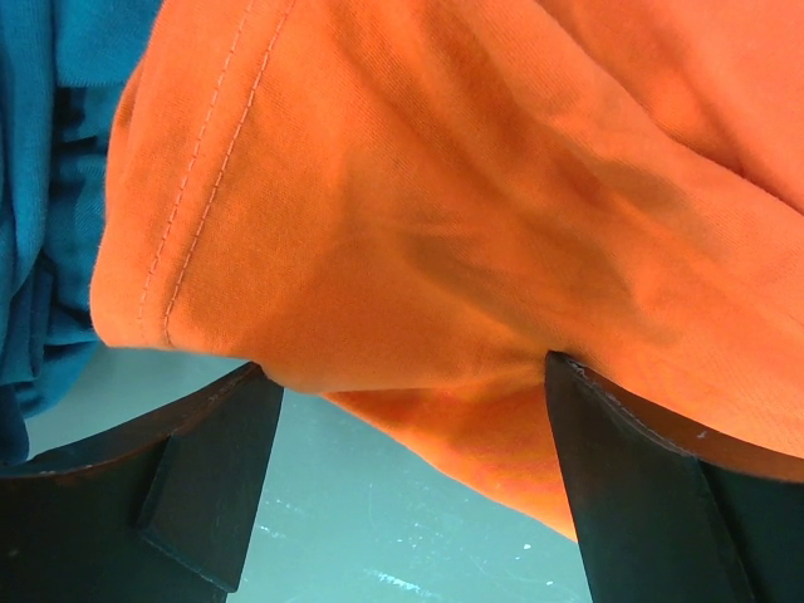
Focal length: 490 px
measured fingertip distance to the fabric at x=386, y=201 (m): 0.06
